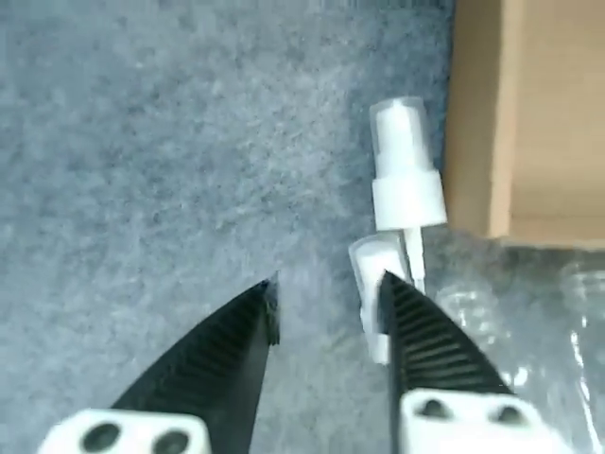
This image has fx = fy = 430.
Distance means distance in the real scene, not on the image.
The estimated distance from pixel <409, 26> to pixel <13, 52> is 133 mm.
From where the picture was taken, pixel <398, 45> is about 142 mm away.
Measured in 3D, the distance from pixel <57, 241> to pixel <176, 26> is 87 mm.
